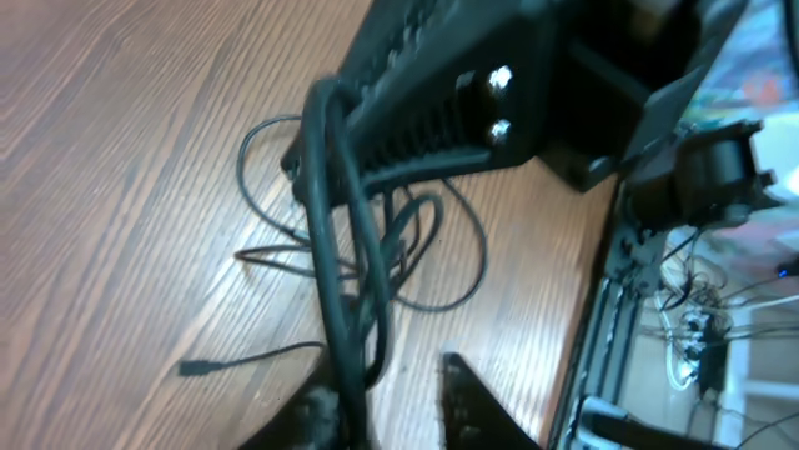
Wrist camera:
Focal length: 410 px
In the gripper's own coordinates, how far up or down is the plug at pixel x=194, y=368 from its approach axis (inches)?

down by 7.8 in

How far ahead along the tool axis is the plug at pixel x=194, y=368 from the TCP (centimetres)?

19.4 cm

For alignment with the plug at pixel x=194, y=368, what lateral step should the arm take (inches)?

left by 7.2 in

